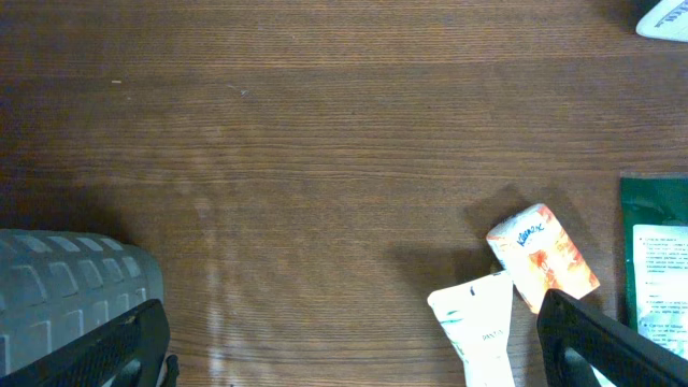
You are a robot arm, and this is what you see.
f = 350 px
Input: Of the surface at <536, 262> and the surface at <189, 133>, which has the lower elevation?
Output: The surface at <189, 133> is lower.
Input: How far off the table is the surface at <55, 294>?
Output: Its height is 13.3 centimeters.
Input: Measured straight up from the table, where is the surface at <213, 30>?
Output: It's 0.0 centimeters up.
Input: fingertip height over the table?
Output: The tips are 21.6 centimeters up.
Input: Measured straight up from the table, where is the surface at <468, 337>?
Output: Its height is 4.7 centimeters.
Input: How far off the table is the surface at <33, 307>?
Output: Its height is 14.7 centimeters.
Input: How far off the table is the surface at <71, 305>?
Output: Its height is 12.4 centimeters.
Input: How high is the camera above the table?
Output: The camera is at 31.3 centimeters.
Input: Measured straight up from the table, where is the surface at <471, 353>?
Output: It's 4.2 centimeters up.
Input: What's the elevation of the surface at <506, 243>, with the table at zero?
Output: Its height is 2.9 centimeters.
